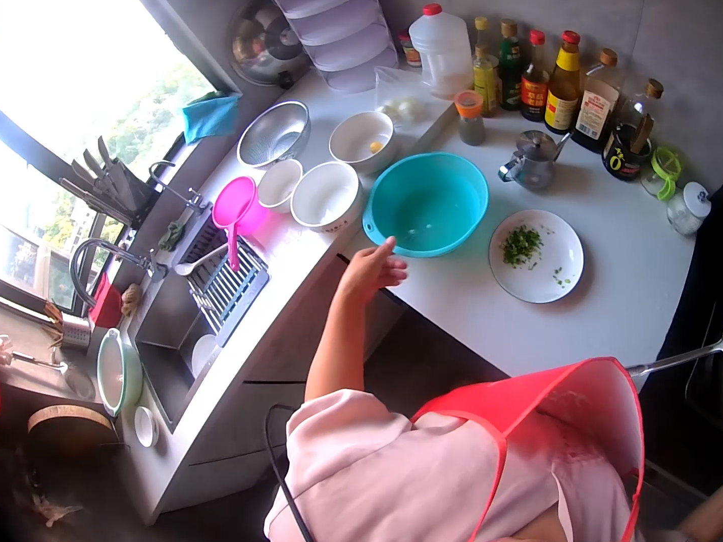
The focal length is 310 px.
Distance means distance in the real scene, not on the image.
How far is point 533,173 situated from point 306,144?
56.7 centimetres

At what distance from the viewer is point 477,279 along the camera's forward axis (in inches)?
21.87

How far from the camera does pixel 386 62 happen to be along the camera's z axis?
2.469ft

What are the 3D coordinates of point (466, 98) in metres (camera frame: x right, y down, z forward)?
(0.214, -0.366, 0.556)

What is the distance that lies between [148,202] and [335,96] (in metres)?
0.668

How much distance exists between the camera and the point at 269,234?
71.3 centimetres

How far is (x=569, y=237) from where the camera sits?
1.585ft

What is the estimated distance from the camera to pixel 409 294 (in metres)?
0.598

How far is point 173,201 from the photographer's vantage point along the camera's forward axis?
32.60 inches

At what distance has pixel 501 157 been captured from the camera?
25.86 inches

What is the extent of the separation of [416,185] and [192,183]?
716 millimetres

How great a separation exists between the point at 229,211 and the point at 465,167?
540 millimetres

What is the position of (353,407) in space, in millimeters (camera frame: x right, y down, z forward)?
(-13, 169, 361)

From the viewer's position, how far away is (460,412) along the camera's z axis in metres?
0.333

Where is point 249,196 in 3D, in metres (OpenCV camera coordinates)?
(-0.263, -0.168, 0.672)

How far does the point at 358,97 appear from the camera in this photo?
79.2cm

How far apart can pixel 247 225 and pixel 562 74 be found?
0.796 metres

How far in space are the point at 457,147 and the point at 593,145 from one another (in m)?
0.343
